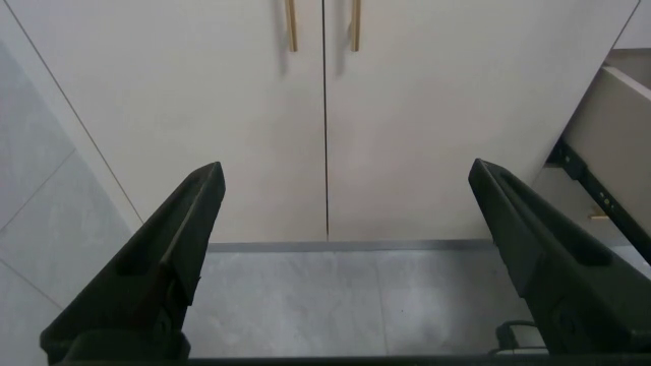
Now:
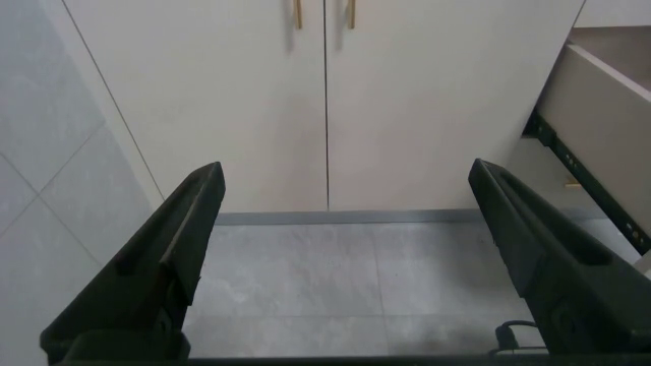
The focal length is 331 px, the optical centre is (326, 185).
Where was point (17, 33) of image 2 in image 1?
out of view
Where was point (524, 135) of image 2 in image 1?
[548, 163]
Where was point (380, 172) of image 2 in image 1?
[386, 202]
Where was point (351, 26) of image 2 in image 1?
[355, 49]
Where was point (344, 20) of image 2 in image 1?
[346, 41]
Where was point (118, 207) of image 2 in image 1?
[92, 245]
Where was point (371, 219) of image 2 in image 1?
[374, 246]
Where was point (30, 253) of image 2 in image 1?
out of view
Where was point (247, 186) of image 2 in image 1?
[238, 216]
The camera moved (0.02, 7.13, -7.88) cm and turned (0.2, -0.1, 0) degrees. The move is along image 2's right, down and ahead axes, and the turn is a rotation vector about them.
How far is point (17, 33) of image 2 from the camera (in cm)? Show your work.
Same point in image 1: out of view, so can't triangulate
Depth ≈ 47.9 cm
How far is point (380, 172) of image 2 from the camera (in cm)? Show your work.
Same point in image 1: (386, 202)
Lens distortion: small
With the camera's turn undone = (386, 202) rotated by (-0.2, 0.1, 0) degrees = (387, 203)
Disparity in y = 203 − 172 = 31 px
Pixels from centre = 203 − 185 = 18 px
Depth = (focal length × move down − pixels from centre × move ahead) / disparity = (331 × 7.13 − 18 × (-7.88)) / 31 = (2360.03 − (-141.84)) / 31 = 2501.87 / 31 = 80.7 cm
